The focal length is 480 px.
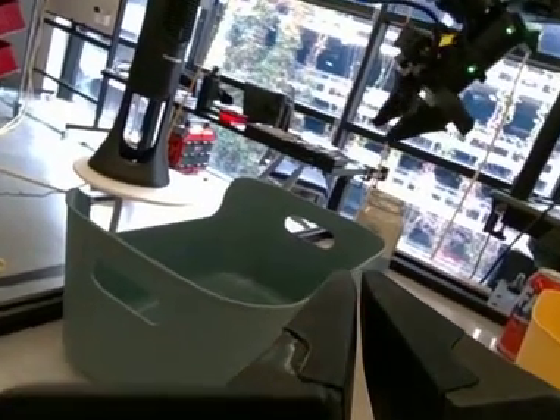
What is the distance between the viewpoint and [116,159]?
139.2 cm

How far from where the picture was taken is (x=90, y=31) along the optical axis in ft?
12.23

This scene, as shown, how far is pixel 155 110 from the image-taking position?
1.37 metres

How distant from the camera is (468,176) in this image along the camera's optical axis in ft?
10.64

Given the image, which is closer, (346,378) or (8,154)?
(346,378)

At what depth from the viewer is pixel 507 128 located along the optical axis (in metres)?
3.11

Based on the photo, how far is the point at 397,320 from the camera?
0.08 m

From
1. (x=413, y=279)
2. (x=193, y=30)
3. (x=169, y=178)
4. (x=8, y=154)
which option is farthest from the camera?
(x=8, y=154)

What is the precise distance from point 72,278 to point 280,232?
24.3 centimetres

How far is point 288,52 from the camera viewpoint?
11.950ft

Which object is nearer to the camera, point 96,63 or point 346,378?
point 346,378

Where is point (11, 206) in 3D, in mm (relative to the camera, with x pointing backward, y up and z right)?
(-2662, 21, -1473)

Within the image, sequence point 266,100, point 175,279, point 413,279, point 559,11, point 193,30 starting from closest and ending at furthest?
point 175,279
point 559,11
point 413,279
point 193,30
point 266,100

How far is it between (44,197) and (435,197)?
2554 millimetres

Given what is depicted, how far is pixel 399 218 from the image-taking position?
0.62m

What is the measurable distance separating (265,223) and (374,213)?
16.5 cm

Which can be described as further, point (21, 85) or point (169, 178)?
point (21, 85)

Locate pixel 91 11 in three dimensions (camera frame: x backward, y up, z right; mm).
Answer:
(-3638, 1505, -1417)

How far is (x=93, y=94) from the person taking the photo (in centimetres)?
385.1

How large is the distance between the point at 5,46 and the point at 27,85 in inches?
13.61

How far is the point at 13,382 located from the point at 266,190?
296 mm

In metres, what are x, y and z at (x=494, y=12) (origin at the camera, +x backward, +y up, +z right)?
(-0.552, 0.235, 0.255)

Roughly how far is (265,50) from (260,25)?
19.8 cm
